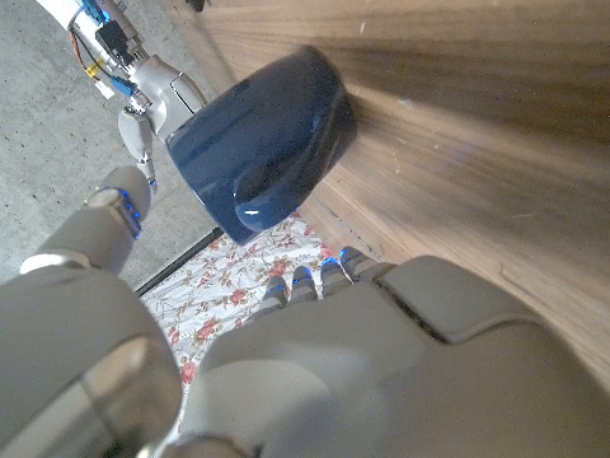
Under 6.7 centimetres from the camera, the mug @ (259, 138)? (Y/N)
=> N
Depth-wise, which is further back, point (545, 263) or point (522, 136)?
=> point (545, 263)
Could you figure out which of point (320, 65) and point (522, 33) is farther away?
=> point (320, 65)
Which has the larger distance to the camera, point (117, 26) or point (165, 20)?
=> point (165, 20)
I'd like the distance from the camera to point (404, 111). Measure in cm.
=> 13.6 centimetres
